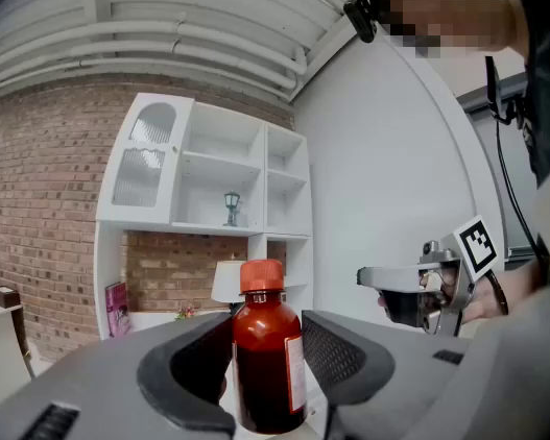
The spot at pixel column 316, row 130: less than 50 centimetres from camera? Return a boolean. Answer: False
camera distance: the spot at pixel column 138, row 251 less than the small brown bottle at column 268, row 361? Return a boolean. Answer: False
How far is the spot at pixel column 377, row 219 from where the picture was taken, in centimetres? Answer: 73.8
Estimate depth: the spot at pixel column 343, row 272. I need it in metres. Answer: 0.857
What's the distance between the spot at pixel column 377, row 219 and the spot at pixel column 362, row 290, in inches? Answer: 15.1
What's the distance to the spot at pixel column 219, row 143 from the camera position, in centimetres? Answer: 94.4
